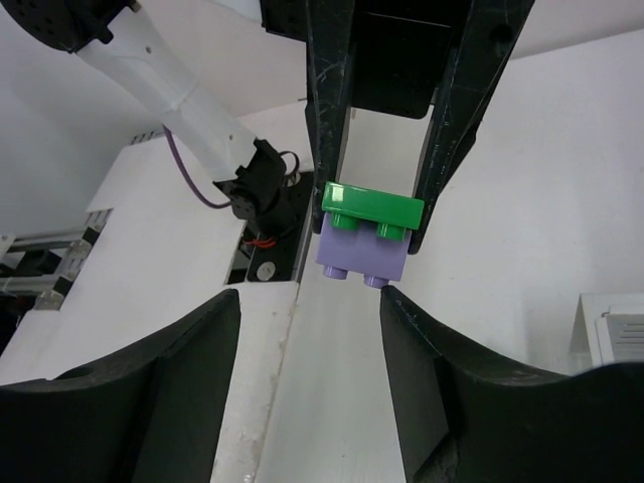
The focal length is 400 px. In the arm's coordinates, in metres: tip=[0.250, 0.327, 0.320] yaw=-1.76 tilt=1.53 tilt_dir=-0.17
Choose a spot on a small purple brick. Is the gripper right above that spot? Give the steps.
Small purple brick: at (362, 259)
Spot straight below the gripper: (434, 443)
Error right in the picture ≈ 0.023 m (measured in the arm's xy plane; from this camera angle, the point appears left of the landing spot)
Error up in the picture ≈ 0.006 m
Picture right, in the arm's axes = (cos(yaw), sin(yaw)) = (cos(-1.76), sin(-1.76)) = (-0.188, -0.982)
Picture up, in the arm's axes = (-sin(yaw), cos(yaw)) = (0.982, -0.188)
Move = error right × picture right + error up × picture up = 0.023 × (-0.188, -0.982) + 0.006 × (0.982, -0.188) = (0.002, -0.024) m
Target = tip + move = (0.250, 0.327) + (0.002, -0.024) = (0.252, 0.303) m
Length of the move = √(0.002² + (-0.024)²) = 0.024 m
Lined up (within 0.02 m)? 0.024 ≥ 0.02, so no
